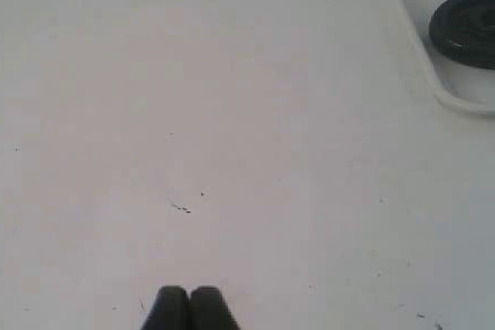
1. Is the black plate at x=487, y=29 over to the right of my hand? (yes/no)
Yes.
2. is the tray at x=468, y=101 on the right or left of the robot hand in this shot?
right
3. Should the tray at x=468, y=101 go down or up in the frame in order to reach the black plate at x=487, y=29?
up
